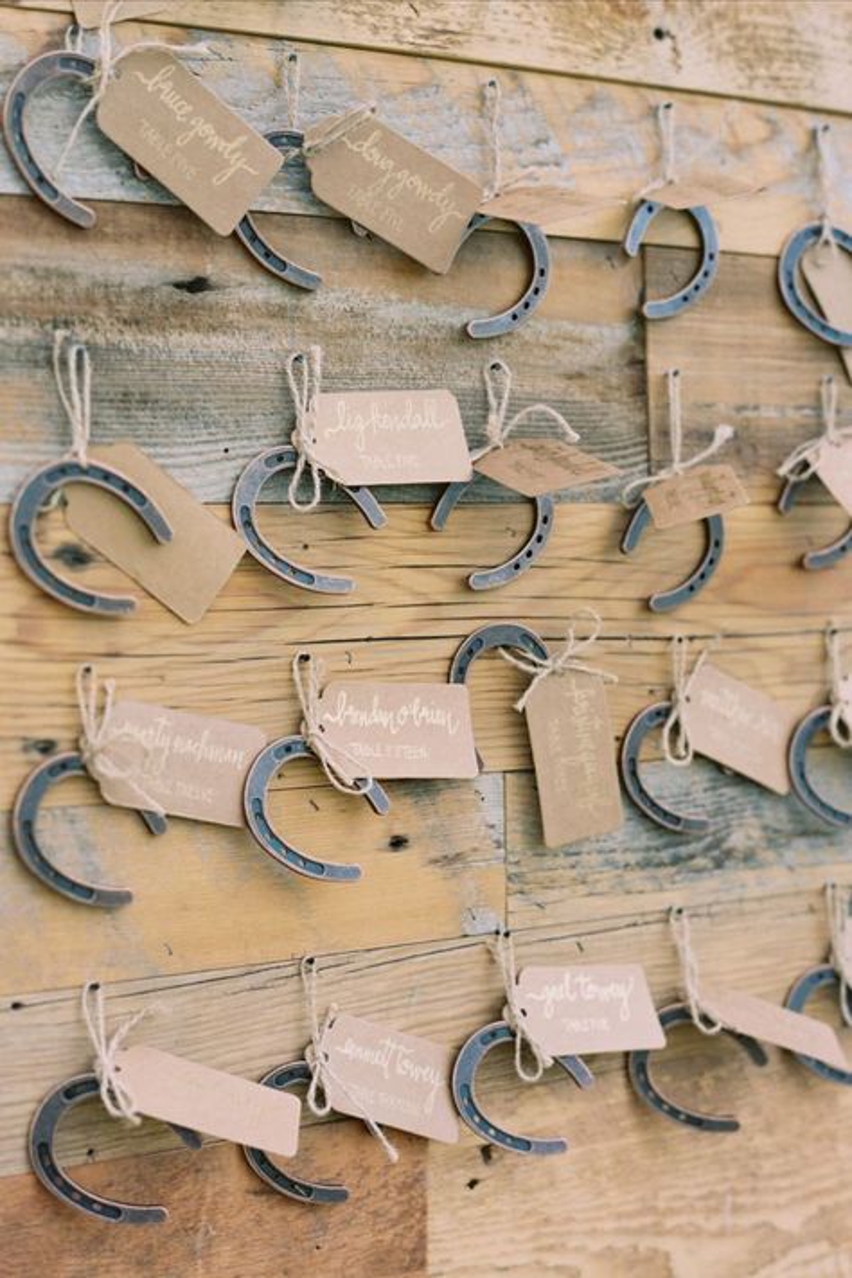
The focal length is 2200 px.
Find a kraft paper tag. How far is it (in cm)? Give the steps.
Pixel: (139, 549)
Opposite edges: (90, 453), (221, 588)
Size in the image = sqrt((221 - 90)**2 + (588 - 453)**2) = 188 px
Physical size ~ 10.5 cm
Distance = focal length * physical size / size in the image = 2200 * 10.5 / 188 = 122.9 cm
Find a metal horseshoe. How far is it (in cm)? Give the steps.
Pixel: (62, 1180)
Opposite edges: (42, 1102), (139, 1223)
Size in the image = sqrt((139 - 42)**2 + (1223 - 1102)**2) = 155 px
Physical size ~ 8.5 cm
Distance = focal length * physical size / size in the image = 2200 * 8.5 / 155 = 120.6 cm
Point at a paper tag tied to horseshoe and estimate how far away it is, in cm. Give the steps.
Pixel: (392, 187)
Opposite edges: (306, 130), (462, 236)
Size in the image = sqrt((462 - 306)**2 + (236 - 130)**2) = 189 px
Physical size ~ 11.0 cm
Distance = focal length * physical size / size in the image = 2200 * 11.0 / 189 = 128.0 cm
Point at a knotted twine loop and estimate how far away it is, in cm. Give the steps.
Pixel: (324, 1065)
Opposite edges: (299, 966), (390, 1162)
Size in the image = sqrt((390 - 299)**2 + (1162 - 966)**2) = 216 px
Physical size ~ 12.5 cm
Distance = focal length * physical size / size in the image = 2200 * 12.5 / 216 = 127.3 cm
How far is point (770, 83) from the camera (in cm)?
141.1
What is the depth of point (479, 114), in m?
1.319
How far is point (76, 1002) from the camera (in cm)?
122.0
